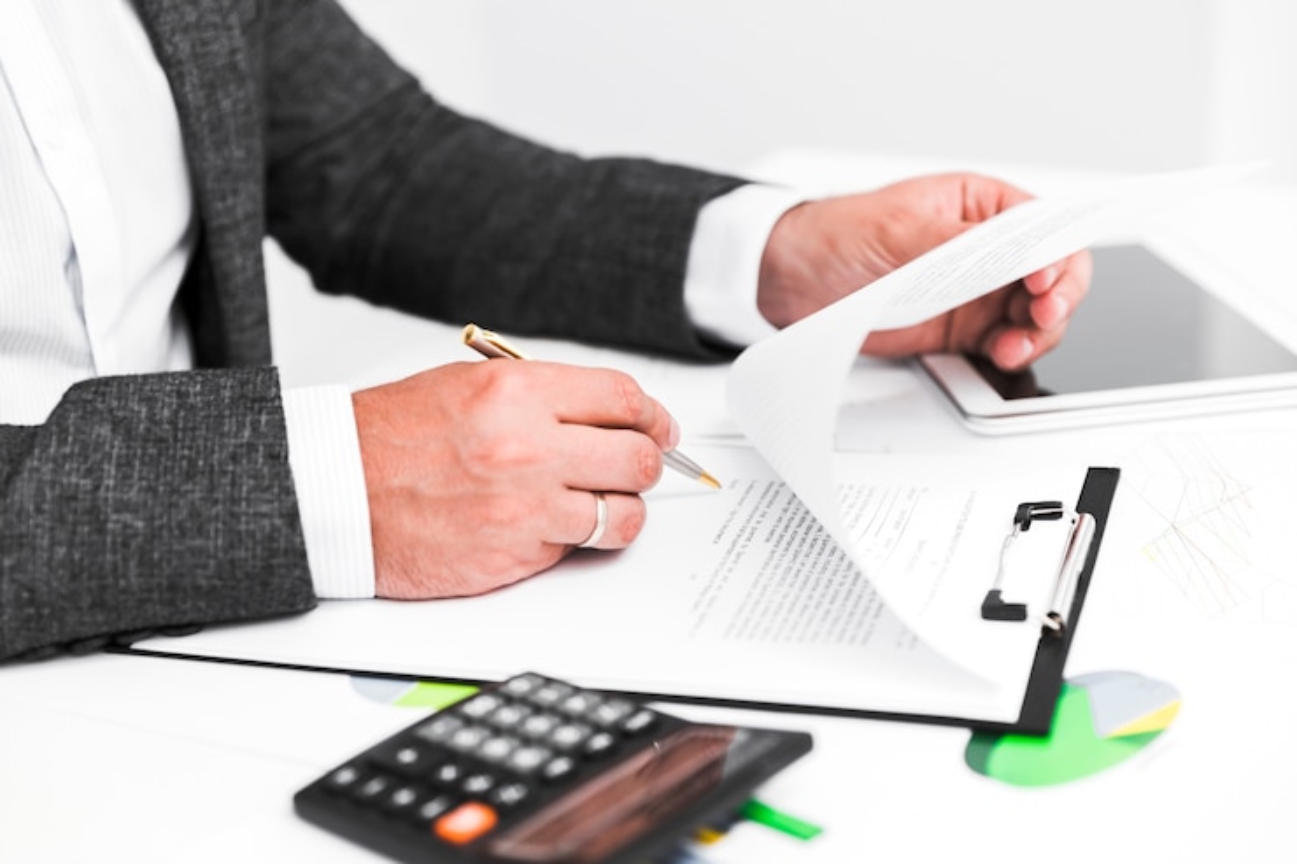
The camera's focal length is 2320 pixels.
[request] how far away is the black clipboard at 1034,691 from the camera in this shot
In inches, please.
[reply] approx. 27 in
[request] Can you tell how far the silver pen at 512,353 is from the camera in inches?
[reply] approx. 32 in
[request] How far apart are the white shirt cuff at 330,489 and the black clipboard at 1034,691 in real space, point to point in inches?
[reply] approx. 9 in
